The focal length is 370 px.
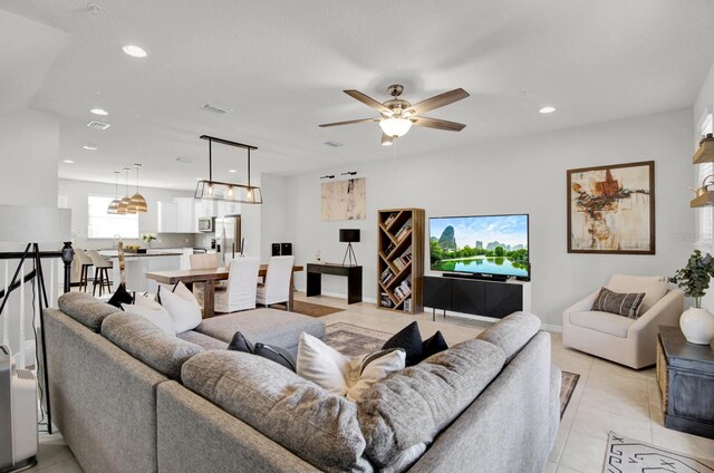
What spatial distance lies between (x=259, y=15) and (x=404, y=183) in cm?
424

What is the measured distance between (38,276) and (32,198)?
6.46 ft

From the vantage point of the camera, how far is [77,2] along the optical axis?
211 centimetres

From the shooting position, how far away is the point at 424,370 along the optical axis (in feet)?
3.89

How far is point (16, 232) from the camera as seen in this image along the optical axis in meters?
2.14

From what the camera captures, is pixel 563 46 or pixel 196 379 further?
pixel 563 46

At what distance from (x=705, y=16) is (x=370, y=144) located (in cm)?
374

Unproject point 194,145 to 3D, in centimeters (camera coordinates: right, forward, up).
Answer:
(-235, 538, 132)

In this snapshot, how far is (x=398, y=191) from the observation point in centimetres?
631

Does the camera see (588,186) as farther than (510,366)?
Yes

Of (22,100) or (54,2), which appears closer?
(54,2)

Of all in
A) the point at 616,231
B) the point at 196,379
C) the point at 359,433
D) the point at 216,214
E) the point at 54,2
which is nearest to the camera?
the point at 359,433

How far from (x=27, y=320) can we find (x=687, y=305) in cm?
683

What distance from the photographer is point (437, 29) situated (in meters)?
2.41

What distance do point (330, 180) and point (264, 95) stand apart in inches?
151

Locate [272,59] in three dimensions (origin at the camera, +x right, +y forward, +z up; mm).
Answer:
(-638, 2814, 1340)

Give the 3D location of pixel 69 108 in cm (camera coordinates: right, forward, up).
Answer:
(-297, 384, 132)

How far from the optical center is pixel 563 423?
2516mm

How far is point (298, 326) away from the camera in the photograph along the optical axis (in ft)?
10.5

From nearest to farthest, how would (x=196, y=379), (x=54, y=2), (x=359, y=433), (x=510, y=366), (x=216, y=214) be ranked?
(x=359, y=433) < (x=196, y=379) < (x=510, y=366) < (x=54, y=2) < (x=216, y=214)

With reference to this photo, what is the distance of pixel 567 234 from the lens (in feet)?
15.1

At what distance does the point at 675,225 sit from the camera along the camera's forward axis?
394 centimetres

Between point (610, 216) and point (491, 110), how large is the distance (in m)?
1.91
